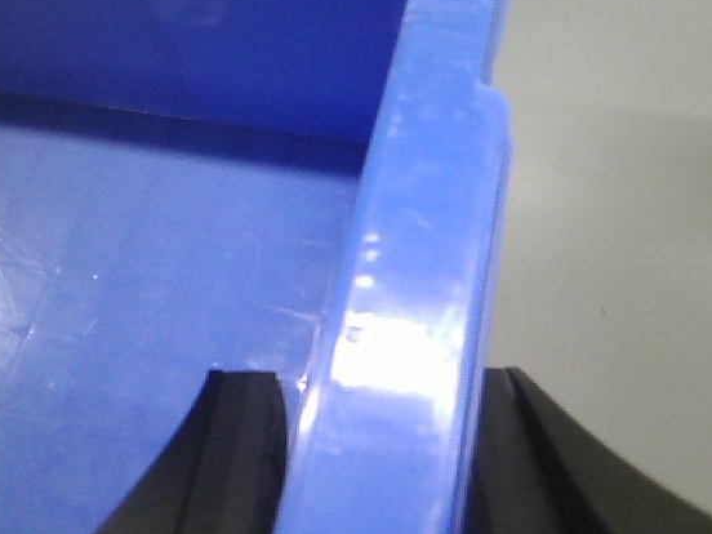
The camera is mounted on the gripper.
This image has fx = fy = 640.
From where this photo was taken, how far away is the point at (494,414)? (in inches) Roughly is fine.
About 4 in

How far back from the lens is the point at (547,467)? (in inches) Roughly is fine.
About 3 in

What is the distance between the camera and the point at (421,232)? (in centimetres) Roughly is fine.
About 9 cm

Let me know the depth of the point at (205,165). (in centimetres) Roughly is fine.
About 30 cm

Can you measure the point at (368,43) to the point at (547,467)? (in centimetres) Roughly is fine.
About 19 cm

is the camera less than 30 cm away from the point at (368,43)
Yep

